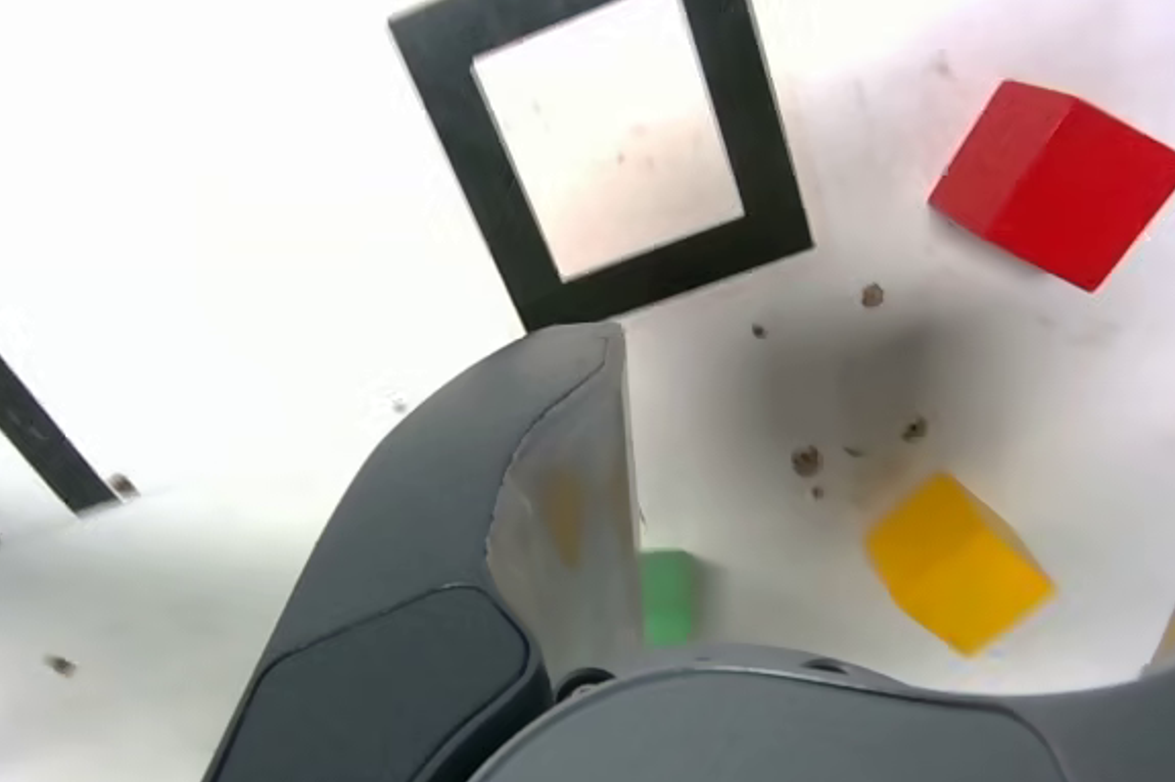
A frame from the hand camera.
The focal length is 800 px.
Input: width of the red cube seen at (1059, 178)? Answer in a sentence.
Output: Edge to edge, the red cube seen at (1059, 178) spans 5.5 centimeters.
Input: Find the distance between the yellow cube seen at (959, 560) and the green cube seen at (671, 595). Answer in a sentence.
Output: Taking depth into account, the yellow cube seen at (959, 560) and the green cube seen at (671, 595) are 10.0 centimeters apart.
